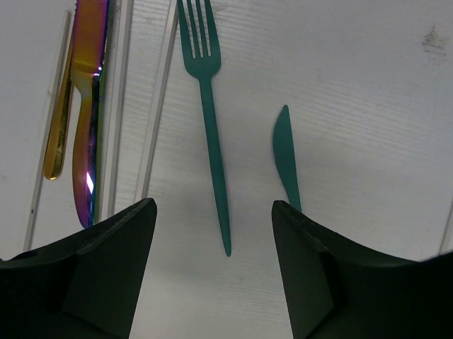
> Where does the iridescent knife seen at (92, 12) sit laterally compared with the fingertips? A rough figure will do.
Left 69 mm.
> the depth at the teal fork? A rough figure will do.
Approximately 169 mm.
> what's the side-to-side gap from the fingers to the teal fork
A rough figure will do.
Left 7 mm.
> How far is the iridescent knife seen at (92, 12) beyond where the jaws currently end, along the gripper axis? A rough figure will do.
Approximately 87 mm.
